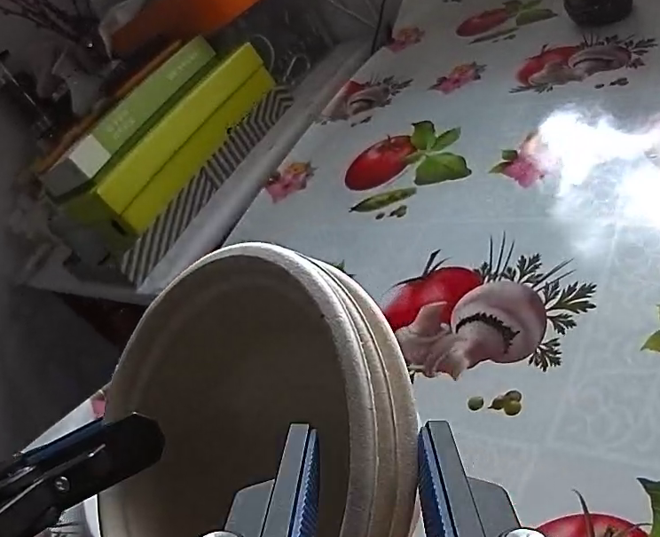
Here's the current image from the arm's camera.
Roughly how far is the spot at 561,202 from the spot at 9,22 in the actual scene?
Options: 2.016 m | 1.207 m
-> 1.207 m
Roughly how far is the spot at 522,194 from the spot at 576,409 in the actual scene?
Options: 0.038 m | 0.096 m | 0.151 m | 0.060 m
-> 0.151 m
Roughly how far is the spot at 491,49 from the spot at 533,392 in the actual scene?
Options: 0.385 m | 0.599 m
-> 0.385 m
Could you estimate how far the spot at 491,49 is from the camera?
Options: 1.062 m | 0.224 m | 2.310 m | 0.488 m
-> 0.488 m
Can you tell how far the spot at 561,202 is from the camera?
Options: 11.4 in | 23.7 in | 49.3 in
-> 11.4 in
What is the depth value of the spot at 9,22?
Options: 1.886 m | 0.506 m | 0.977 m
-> 0.977 m
